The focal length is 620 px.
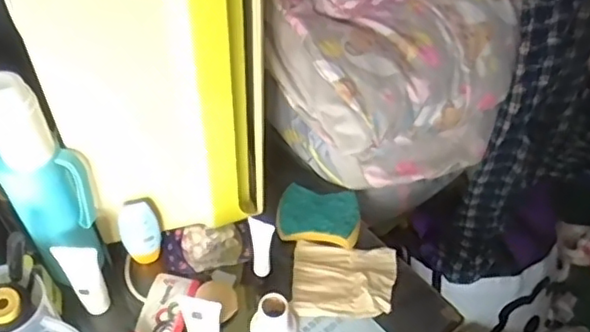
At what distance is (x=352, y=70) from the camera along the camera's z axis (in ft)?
1.98

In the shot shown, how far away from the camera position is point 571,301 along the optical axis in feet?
5.35

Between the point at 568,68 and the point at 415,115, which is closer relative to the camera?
the point at 415,115

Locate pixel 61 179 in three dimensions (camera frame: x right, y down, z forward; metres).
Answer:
(-0.230, 0.013, 0.616)

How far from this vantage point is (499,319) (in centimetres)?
137.4

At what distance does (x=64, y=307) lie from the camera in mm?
727

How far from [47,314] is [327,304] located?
12.20 inches

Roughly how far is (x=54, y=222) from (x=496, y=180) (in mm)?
524

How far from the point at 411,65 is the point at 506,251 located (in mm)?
867

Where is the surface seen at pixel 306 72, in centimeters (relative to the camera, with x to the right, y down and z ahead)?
(1.2, -9.4, 62.8)

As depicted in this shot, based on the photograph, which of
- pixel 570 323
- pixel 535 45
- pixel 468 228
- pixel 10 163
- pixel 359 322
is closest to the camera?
pixel 10 163

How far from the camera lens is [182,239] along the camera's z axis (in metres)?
0.78

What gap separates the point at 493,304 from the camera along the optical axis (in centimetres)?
136.0

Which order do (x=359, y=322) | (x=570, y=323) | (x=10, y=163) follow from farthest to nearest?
1. (x=570, y=323)
2. (x=359, y=322)
3. (x=10, y=163)

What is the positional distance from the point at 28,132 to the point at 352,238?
40.2 cm

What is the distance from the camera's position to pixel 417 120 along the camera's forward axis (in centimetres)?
65.2

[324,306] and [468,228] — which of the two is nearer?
[324,306]

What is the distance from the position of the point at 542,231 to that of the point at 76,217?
42.79 inches

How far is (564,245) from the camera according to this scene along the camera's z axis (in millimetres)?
1758

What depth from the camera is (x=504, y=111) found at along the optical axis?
705 mm

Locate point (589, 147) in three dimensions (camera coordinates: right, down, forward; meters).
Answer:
(0.501, -0.031, 1.062)

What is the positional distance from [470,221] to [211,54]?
1.531ft

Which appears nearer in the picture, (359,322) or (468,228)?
(359,322)
